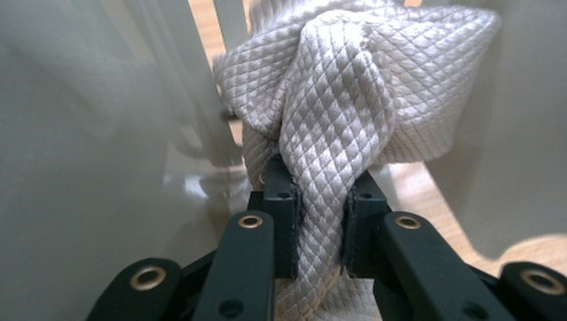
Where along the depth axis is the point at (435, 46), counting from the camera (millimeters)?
78 mm
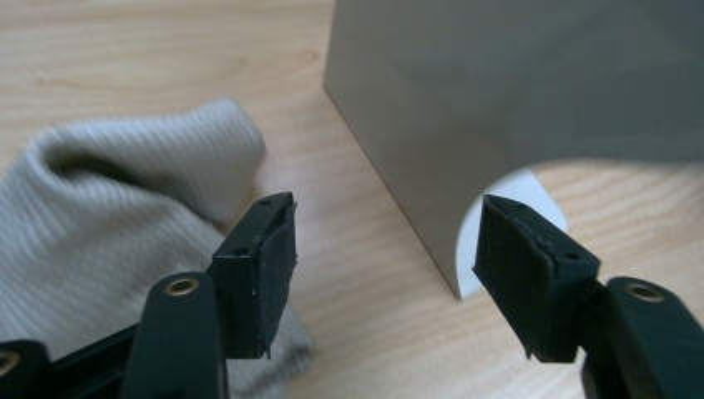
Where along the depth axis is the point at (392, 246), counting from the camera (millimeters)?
171 mm
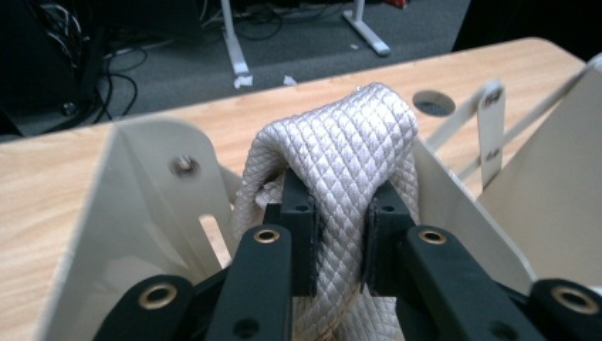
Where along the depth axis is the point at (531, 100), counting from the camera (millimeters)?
368 mm
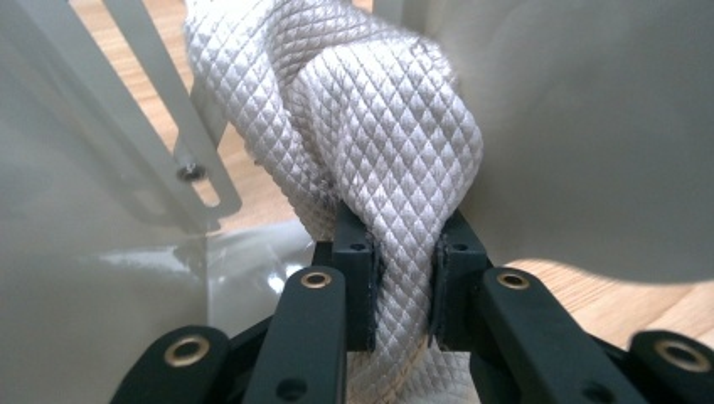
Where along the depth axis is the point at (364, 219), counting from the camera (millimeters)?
85 mm
